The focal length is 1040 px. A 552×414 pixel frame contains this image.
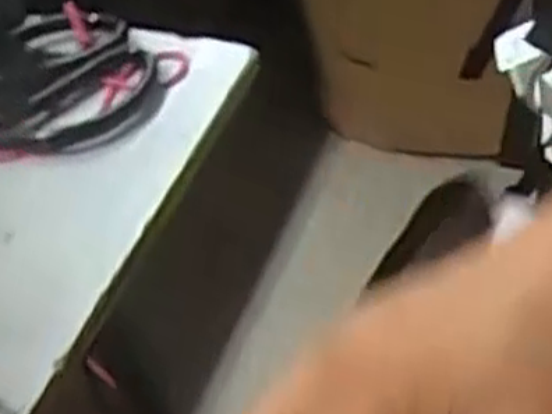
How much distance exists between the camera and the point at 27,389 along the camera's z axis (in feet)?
1.403

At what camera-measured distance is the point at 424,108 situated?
1190 mm

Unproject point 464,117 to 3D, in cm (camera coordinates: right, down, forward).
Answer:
(21.4, -10.1, 116.8)

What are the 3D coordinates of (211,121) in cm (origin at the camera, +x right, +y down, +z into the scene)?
(-3.3, -4.3, 53.0)

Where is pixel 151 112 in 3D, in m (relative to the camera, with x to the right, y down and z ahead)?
(-0.065, -0.049, 0.544)

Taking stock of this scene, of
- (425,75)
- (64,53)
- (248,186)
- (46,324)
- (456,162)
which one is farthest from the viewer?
(456,162)

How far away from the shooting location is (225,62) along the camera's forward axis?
562 millimetres

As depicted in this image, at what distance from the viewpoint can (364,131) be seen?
1.446 metres

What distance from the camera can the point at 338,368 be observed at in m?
0.260

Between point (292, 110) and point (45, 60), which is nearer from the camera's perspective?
point (45, 60)

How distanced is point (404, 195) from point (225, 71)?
35.04 inches

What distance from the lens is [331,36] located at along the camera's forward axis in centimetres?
135.7

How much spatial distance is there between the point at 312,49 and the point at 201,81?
2.805 feet

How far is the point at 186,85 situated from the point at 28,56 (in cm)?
9.9

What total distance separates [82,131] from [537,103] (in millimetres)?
302

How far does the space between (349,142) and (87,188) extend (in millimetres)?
967

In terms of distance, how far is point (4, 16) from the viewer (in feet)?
1.962

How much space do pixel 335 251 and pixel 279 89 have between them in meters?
0.243

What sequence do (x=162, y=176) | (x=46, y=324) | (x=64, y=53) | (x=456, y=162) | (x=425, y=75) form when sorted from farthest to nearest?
1. (x=456, y=162)
2. (x=425, y=75)
3. (x=64, y=53)
4. (x=162, y=176)
5. (x=46, y=324)

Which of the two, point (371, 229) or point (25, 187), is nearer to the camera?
point (25, 187)

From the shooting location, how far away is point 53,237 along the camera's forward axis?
0.496 metres

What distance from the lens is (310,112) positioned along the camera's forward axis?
144.1 cm
